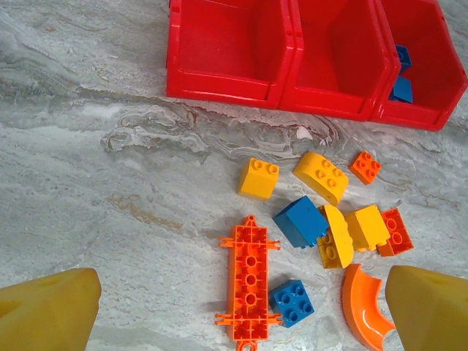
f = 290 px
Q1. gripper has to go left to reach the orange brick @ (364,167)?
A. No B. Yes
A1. A. No

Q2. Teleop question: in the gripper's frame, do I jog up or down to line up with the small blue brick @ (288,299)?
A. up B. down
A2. B. down

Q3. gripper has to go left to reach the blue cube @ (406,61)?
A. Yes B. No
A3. B. No

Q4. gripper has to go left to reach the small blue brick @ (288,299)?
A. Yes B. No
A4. B. No

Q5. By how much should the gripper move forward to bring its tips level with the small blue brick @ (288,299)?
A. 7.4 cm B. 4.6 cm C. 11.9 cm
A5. C. 11.9 cm

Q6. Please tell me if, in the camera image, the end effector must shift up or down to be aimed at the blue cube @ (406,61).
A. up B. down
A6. A. up

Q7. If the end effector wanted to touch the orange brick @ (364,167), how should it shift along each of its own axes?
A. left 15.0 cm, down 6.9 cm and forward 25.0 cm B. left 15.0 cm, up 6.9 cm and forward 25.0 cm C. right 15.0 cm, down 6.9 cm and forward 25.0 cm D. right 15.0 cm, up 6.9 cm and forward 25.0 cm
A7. C. right 15.0 cm, down 6.9 cm and forward 25.0 cm

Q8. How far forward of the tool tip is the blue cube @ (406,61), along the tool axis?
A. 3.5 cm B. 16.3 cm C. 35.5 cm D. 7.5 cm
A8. C. 35.5 cm

